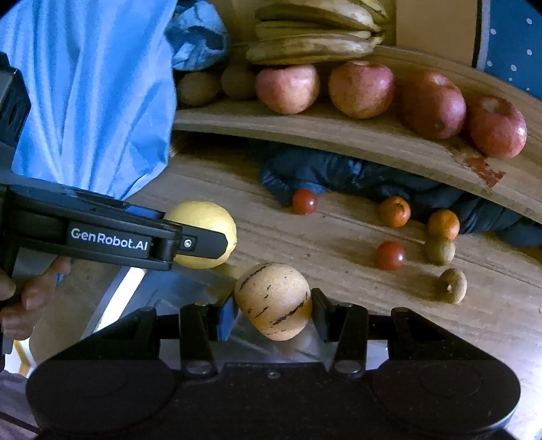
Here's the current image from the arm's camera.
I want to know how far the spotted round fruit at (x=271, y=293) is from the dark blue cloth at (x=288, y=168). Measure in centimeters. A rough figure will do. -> about 16 centimeters
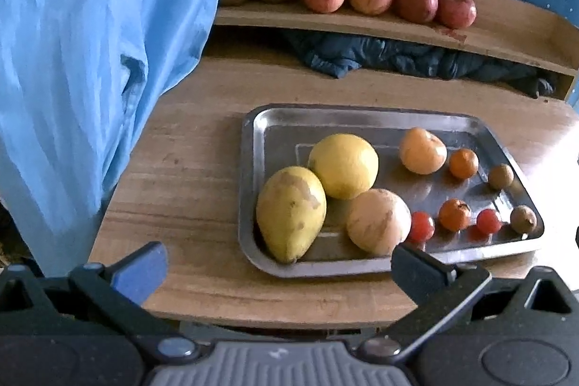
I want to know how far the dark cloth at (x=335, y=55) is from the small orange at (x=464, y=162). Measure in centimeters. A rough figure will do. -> about 23 centimeters
